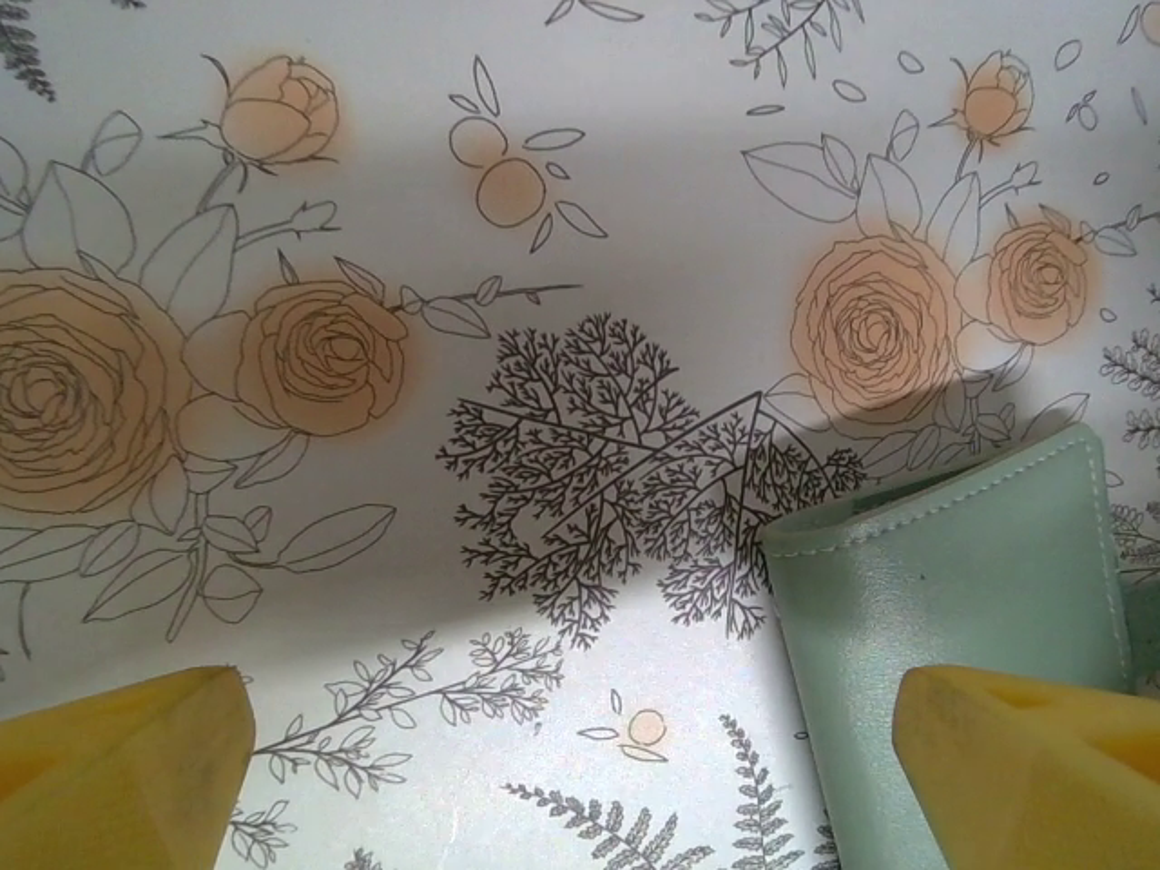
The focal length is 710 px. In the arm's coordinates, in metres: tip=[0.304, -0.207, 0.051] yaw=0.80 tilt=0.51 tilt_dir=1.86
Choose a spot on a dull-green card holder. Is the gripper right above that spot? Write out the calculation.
Dull-green card holder: at (981, 566)
Where the gripper would land: (545, 621)
Offset right in the picture ~ 0.077 m
Offset up in the picture ~ 0.009 m
Picture right, in the arm's axes = (cos(yaw), sin(yaw)) = (cos(0.80), sin(0.80)) = (0.697, 0.717)
Picture up, in the arm's axes = (-sin(yaw), cos(yaw)) = (-0.717, 0.697)
Move = offset right * picture right + offset up * picture up = 0.077 * (0.697, 0.717) + 0.009 * (-0.717, 0.697) = (0.047, 0.061) m
Target = tip + move = (0.304, -0.207) + (0.047, 0.061) = (0.351, -0.146) m
Distance to move = sqrt(0.047**2 + 0.061**2) = 0.077 m
Lined up (within 0.02 m)? 0.077 >= 0.02, so no
